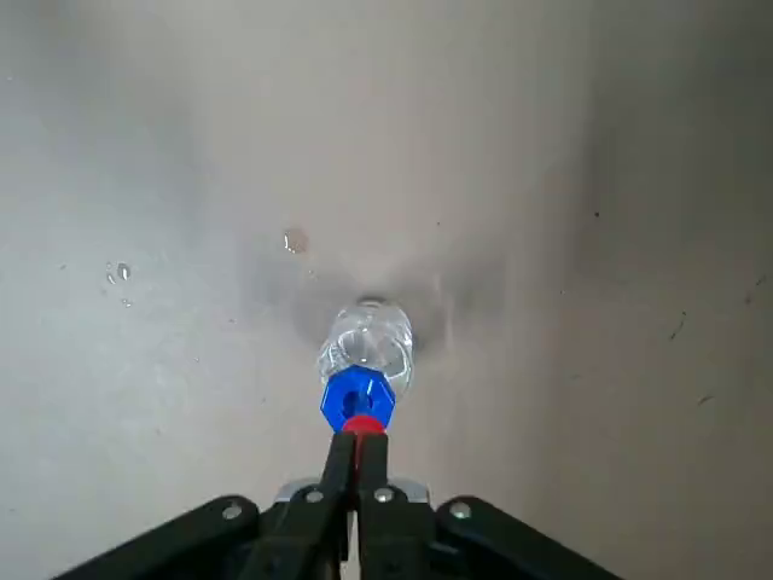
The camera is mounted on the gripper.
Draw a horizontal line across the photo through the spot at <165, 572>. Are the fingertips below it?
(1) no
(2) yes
1
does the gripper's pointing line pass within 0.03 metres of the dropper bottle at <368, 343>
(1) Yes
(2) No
1
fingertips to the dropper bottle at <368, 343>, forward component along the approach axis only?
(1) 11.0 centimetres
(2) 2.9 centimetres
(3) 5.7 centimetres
1
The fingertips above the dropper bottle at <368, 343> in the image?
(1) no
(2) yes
1
